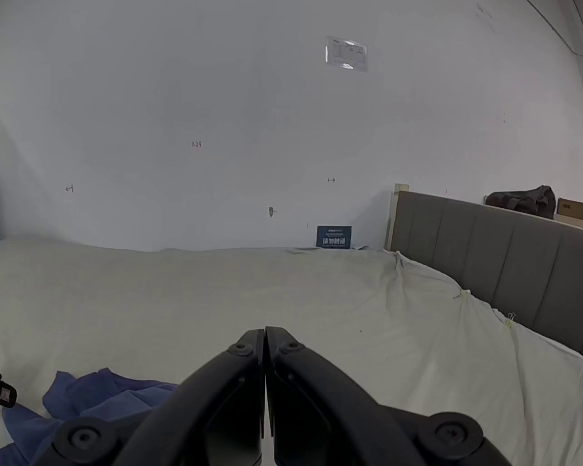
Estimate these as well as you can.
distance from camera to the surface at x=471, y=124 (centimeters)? 127.5 centimeters.
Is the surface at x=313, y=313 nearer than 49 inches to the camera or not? Yes.
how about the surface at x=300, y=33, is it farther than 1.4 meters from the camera No.
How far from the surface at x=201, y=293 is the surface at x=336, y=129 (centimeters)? 90.3 centimeters.
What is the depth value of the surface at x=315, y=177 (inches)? 45.1 inches.
